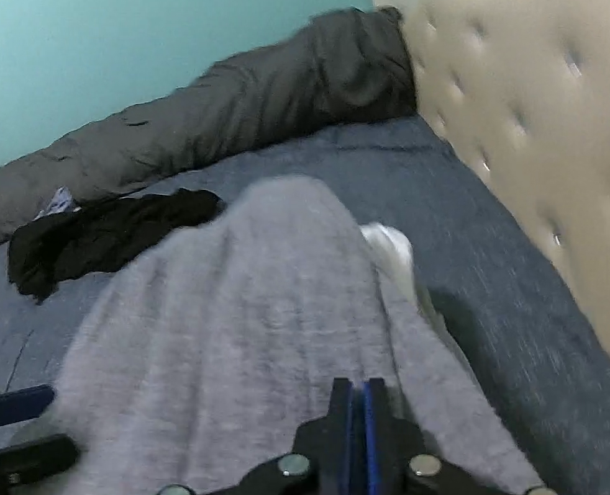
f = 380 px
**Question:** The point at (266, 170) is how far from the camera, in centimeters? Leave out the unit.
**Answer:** 81.5

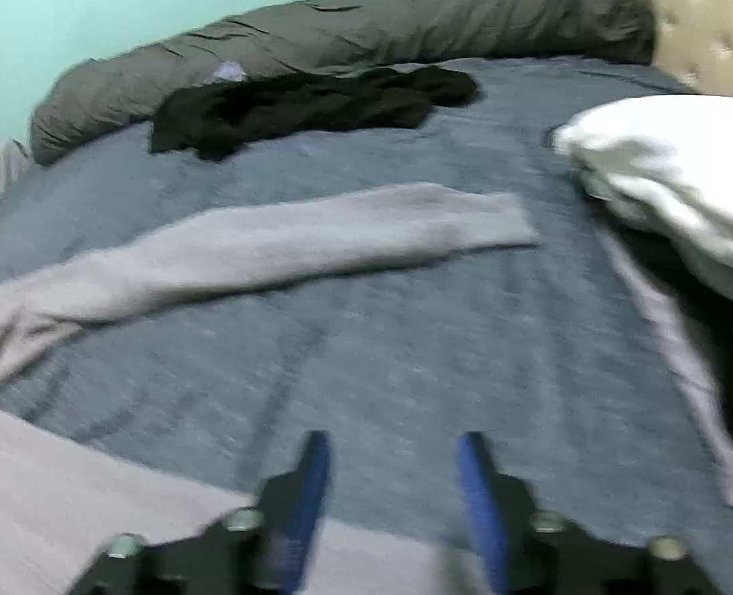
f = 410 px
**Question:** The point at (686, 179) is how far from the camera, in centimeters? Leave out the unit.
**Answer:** 15.4

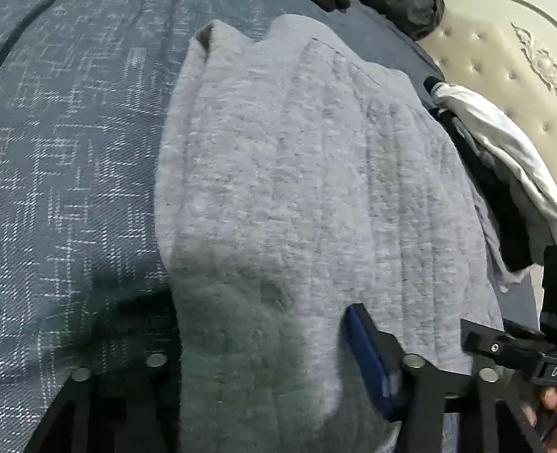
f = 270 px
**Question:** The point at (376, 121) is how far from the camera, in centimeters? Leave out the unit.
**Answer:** 14.8

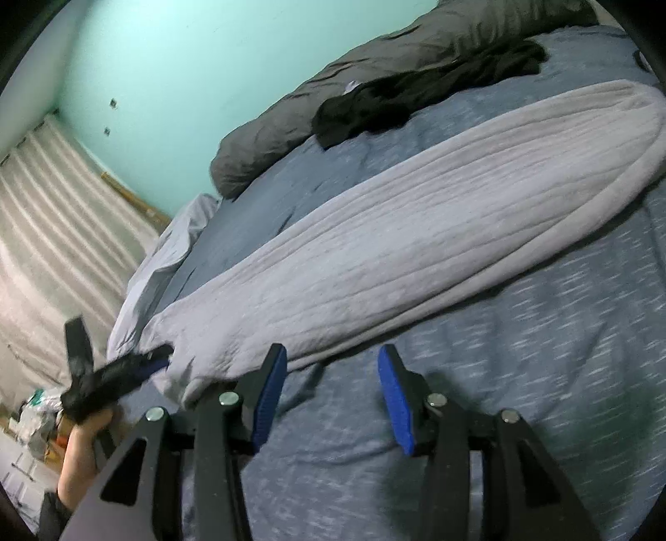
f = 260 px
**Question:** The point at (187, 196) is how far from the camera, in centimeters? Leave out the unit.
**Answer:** 151.2

